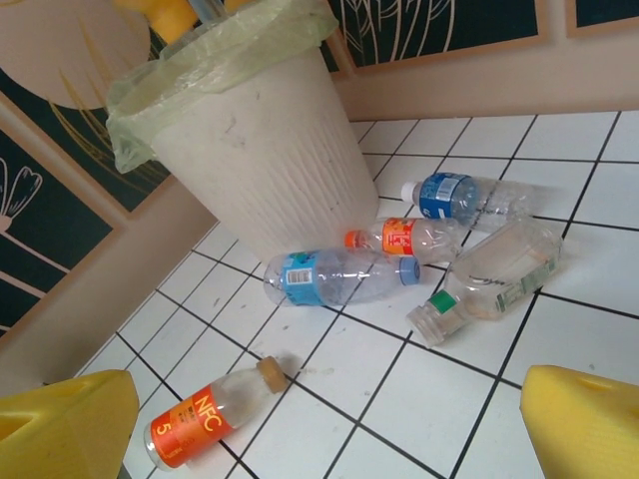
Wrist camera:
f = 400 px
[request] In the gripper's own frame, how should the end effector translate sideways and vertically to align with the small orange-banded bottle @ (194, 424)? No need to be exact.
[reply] left by 13 cm and down by 28 cm
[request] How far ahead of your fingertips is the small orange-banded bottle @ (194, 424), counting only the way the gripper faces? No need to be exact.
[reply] 21 cm
